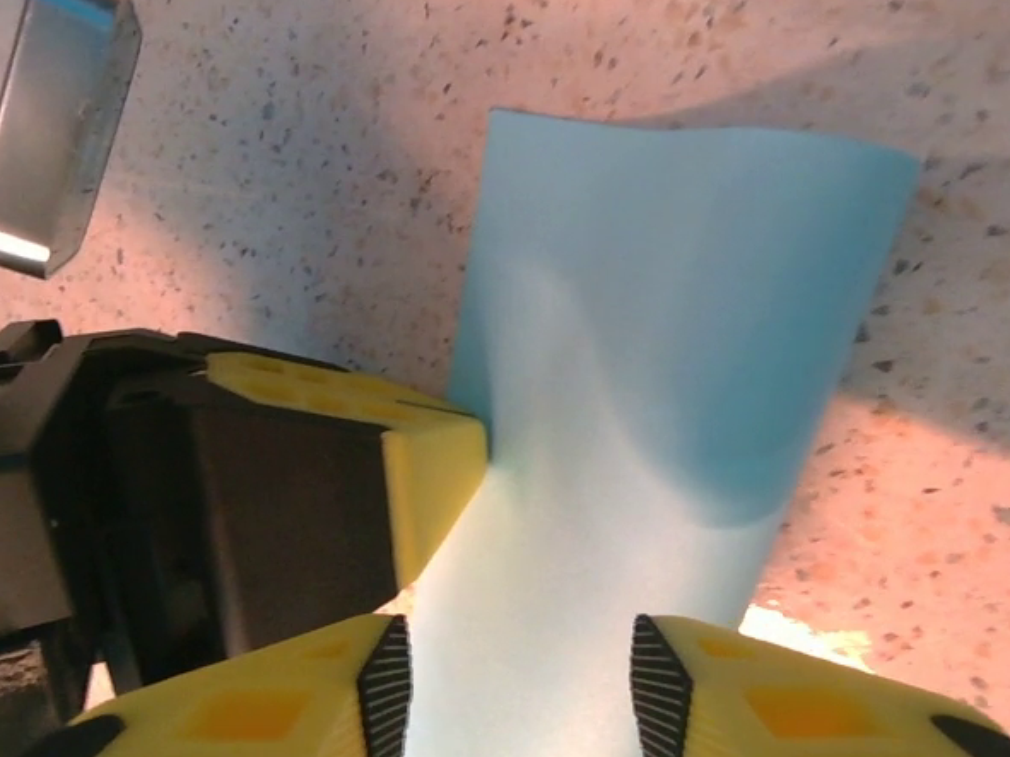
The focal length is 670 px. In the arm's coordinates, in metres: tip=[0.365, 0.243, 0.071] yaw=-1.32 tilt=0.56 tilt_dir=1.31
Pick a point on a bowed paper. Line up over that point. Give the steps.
Bowed paper: at (681, 306)
Where the gripper would land: (652, 510)
Gap right in the picture ≈ 0.005 m
Gap up in the picture ≈ 0.044 m
Picture right, in the arm's axes = (cos(yaw), sin(yaw)) = (cos(-1.32), sin(-1.32)) = (0.248, -0.969)
Picture up, in the arm's axes = (-sin(yaw), cos(yaw)) = (0.969, 0.248)
Move = gap right × picture right + gap up × picture up = 0.005 × (0.248, -0.969) + 0.044 × (0.969, 0.248) = (0.044, 0.006) m
New position = tip + move = (0.365, 0.243) + (0.044, 0.006) = (0.409, 0.249) m
Length of the move = √(0.044² + 0.006²) = 0.044 m
Already lined up (within 0.02 m)? 0.044 ≥ 0.02, so no
